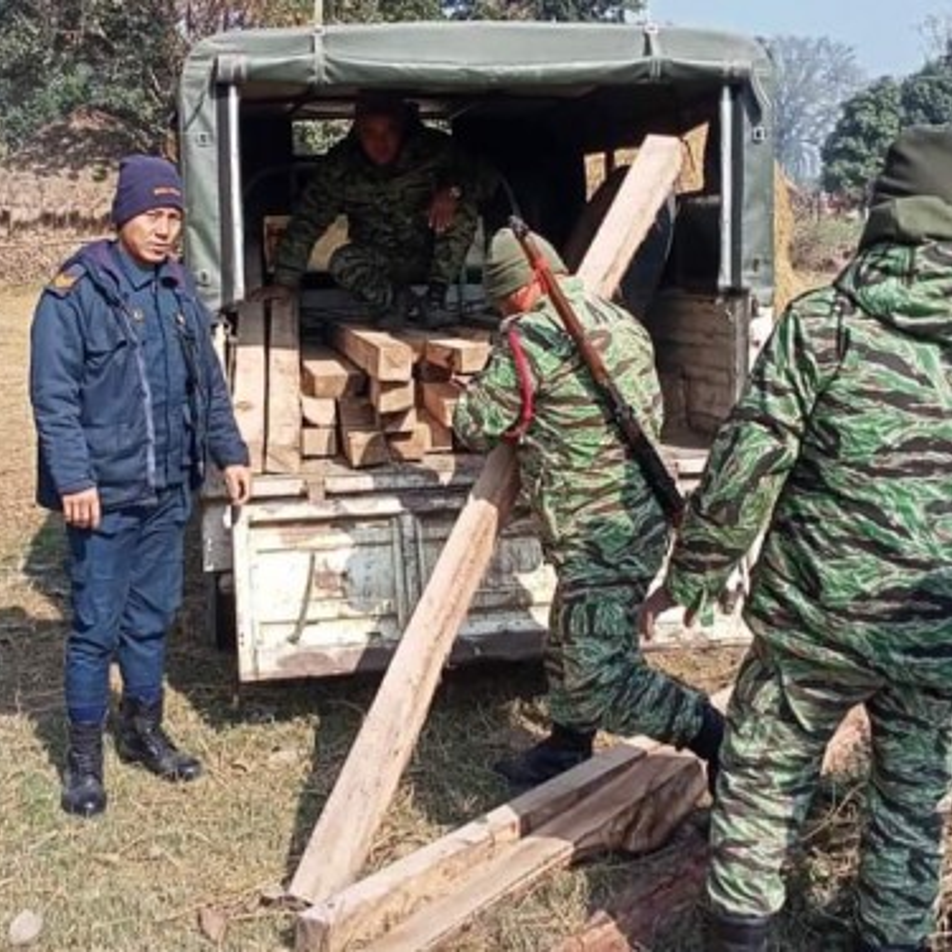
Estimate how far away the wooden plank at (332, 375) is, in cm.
511.3
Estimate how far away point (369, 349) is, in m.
4.826
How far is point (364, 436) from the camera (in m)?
4.941
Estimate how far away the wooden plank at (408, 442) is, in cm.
487.7
